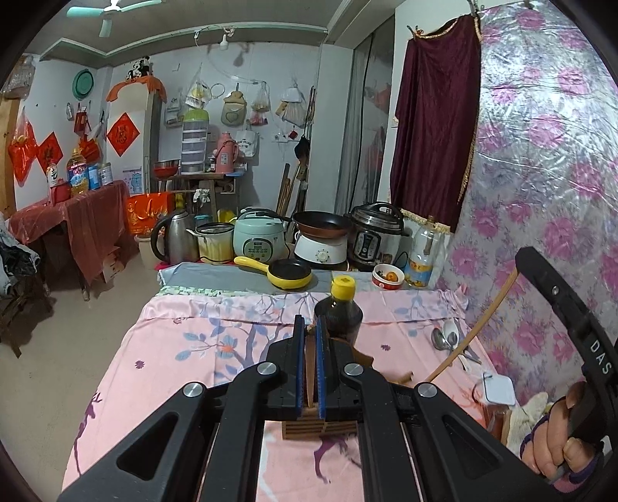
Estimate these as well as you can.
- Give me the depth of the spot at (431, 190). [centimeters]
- I'd say 85 cm.
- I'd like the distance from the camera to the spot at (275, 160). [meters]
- Maybe 2.25 m.
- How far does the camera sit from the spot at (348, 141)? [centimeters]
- Close to 208 cm.
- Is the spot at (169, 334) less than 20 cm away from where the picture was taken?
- nope
